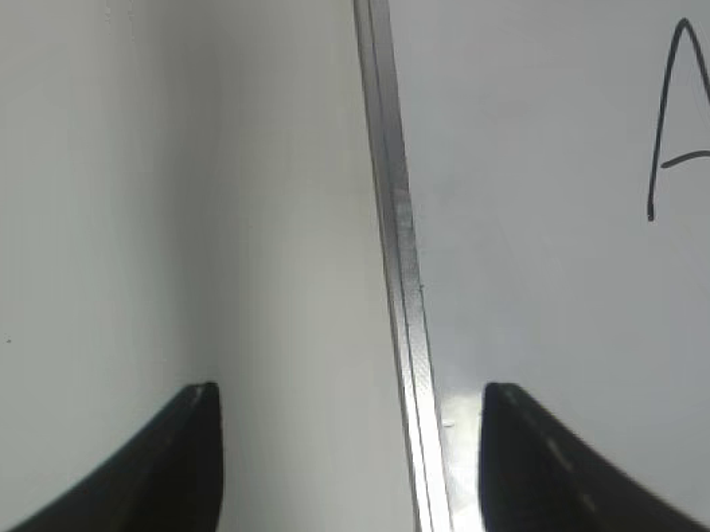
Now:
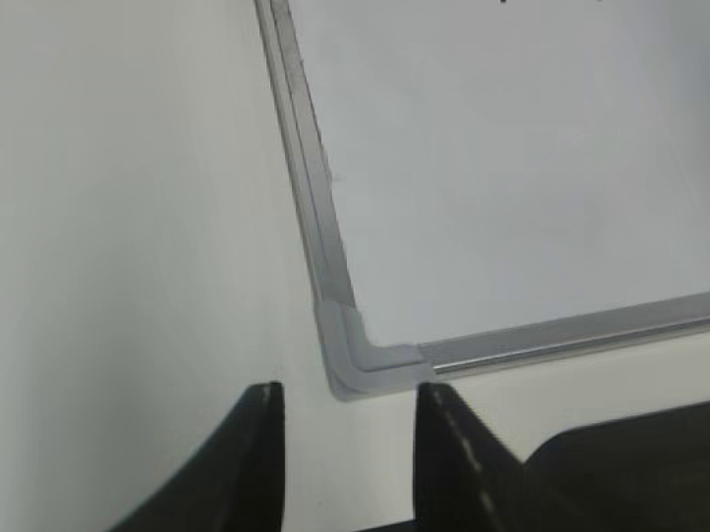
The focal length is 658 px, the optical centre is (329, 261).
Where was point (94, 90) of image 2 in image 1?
[165, 336]
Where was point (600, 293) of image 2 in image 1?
out of view
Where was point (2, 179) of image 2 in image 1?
[88, 435]
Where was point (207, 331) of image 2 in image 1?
out of view
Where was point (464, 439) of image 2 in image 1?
on the gripper
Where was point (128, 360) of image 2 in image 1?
out of view
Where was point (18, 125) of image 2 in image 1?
[98, 375]
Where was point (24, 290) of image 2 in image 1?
out of view
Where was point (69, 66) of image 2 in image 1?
[140, 306]
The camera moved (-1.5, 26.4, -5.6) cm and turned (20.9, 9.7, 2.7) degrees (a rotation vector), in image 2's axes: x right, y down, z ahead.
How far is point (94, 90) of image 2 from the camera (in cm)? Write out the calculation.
Match in image 1: (165, 336)
Lens distortion: small
Corrected for the turn = (165, 336) rotated by (-20.9, -9.7, -2.7) degrees = (20, 630)
Parallax in y = 630 - 90 = 540 px
Pixels from centre = 630 - 261 = 369 px
Depth = (focal length * move down - pixels from centre * move ahead) / parallax = (658 * 26.4 - 369 * (-5.6)) / 540 = (17371.2 - (-2066.4)) / 540 = 19437.6 / 540 = 36.0 cm
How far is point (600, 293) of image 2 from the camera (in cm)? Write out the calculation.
Match in image 1: out of view, so can't triangulate
Depth: about 32.7 cm
